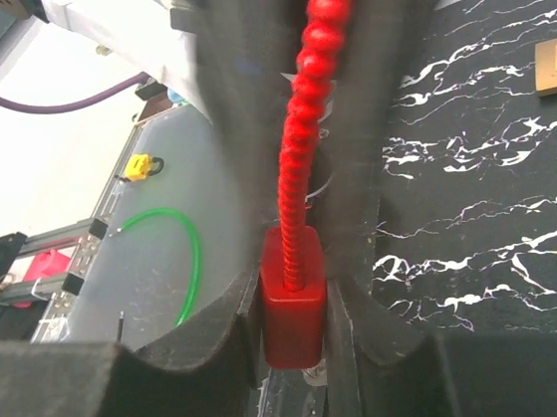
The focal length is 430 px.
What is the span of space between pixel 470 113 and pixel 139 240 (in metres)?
0.522

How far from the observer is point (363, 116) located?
4.23 inches

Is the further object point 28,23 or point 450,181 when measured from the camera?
point 28,23

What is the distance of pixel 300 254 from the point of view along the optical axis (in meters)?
0.107

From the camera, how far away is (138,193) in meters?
0.794

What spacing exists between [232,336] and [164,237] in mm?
604

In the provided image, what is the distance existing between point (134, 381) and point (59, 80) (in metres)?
1.823

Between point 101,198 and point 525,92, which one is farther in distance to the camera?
point 101,198

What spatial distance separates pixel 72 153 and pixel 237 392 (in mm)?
1188

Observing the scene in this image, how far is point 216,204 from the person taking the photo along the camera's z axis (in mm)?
626

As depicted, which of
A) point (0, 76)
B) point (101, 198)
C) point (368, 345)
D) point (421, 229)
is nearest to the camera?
point (368, 345)

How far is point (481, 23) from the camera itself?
0.502 meters

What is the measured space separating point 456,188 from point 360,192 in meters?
0.327

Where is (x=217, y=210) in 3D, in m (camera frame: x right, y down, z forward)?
(-0.085, 0.003, 0.618)

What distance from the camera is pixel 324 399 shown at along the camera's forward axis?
14.76 inches

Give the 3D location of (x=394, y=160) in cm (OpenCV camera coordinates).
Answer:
(12.7, -5.2, 46.9)

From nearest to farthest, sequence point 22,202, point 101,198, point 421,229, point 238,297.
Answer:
1. point 238,297
2. point 421,229
3. point 101,198
4. point 22,202

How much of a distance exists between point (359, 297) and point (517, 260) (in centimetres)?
28.9

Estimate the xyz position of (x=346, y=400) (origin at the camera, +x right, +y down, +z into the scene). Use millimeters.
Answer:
(13, 38, 84)

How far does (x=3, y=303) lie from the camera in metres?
0.883

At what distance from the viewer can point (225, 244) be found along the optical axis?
1.863ft

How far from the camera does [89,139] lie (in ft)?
3.671

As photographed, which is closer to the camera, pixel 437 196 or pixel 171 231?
pixel 437 196
